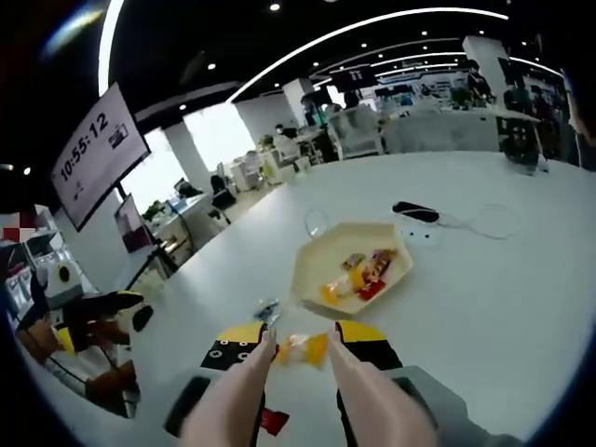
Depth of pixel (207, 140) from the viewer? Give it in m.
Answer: 4.355 m
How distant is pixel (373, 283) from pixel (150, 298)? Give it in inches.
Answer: 26.6 in
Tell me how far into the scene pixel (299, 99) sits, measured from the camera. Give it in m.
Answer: 5.121 m
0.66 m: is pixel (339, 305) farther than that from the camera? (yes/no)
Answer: No
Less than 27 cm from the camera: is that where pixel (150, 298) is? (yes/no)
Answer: No
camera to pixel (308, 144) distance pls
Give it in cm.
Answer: 362.2 cm
